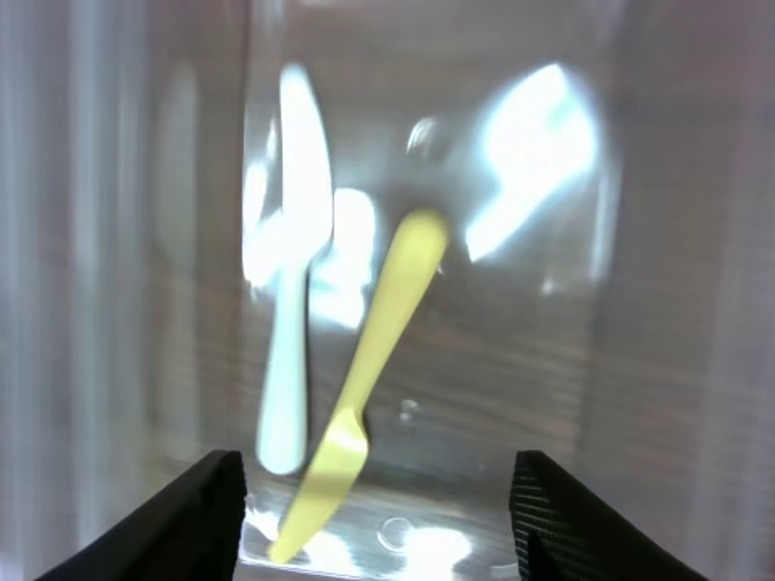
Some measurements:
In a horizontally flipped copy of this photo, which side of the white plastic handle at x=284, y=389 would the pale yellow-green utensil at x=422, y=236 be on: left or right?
left
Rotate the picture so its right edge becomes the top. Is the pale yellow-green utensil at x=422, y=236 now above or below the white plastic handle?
above
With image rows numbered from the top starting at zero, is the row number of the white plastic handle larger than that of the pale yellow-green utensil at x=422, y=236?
yes
